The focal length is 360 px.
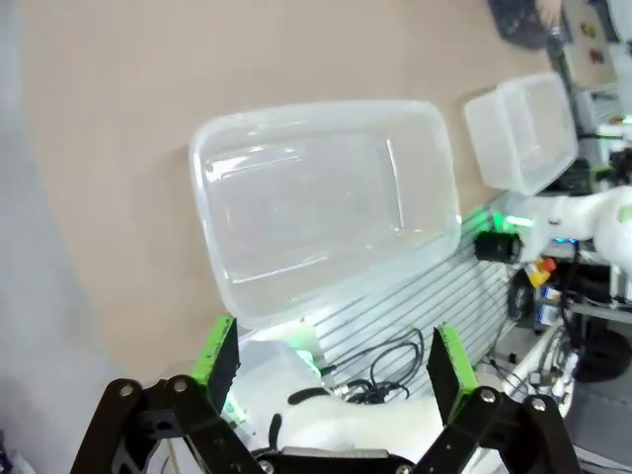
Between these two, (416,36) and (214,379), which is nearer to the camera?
(214,379)

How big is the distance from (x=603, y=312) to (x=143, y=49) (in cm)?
128.2

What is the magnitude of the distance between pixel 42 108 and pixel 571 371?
1.591 metres

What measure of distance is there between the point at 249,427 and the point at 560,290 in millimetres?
1041

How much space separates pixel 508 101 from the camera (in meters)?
0.677

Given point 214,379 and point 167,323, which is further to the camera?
point 167,323

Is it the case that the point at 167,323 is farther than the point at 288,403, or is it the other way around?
the point at 288,403

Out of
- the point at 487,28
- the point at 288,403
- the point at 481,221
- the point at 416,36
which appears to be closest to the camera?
the point at 288,403

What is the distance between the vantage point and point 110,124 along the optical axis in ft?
1.119

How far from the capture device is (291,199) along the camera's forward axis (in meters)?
0.455

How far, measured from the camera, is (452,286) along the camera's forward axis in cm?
83.0

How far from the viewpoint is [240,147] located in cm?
41.7

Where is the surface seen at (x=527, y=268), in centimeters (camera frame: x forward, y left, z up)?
(94.7, -63.6, -7.8)

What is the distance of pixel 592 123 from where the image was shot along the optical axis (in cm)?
126.8

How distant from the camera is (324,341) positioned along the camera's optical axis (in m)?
0.658

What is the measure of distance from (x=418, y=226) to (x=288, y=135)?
0.257 meters

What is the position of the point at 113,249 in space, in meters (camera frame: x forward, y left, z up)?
(0.357, 0.227, -0.008)

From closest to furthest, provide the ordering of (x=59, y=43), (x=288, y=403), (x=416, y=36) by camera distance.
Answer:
(x=59, y=43) < (x=288, y=403) < (x=416, y=36)

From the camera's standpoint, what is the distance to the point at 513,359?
94.1cm

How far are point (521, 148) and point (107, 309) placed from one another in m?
0.847

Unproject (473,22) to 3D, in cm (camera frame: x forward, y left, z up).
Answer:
(61.4, -33.7, 47.2)

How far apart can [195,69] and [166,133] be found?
8.7cm

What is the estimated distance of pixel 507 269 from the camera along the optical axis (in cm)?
94.5
